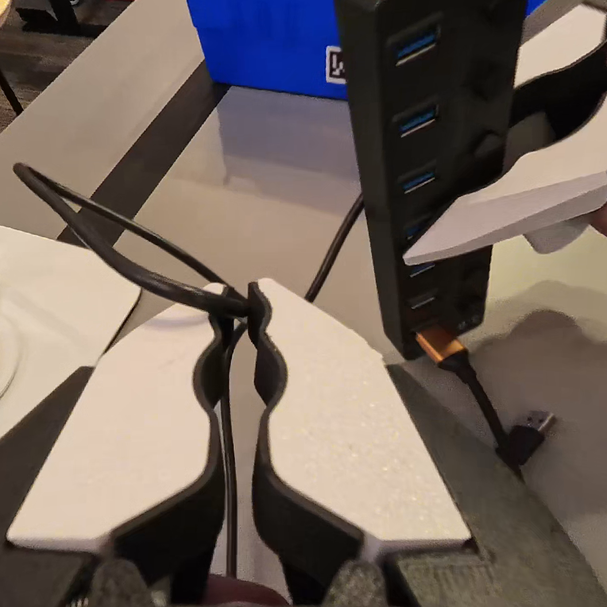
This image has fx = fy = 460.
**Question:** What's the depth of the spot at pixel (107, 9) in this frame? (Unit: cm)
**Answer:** 229.9 cm.

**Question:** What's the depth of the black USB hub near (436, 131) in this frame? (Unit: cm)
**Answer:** 15.3 cm.

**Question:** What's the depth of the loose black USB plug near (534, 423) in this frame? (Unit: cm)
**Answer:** 24.2 cm.

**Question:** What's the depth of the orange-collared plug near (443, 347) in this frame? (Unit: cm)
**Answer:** 22.6 cm.

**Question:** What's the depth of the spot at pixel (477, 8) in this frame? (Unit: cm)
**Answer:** 13.2 cm.

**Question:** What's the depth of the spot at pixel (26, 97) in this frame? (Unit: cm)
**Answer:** 188.8 cm.

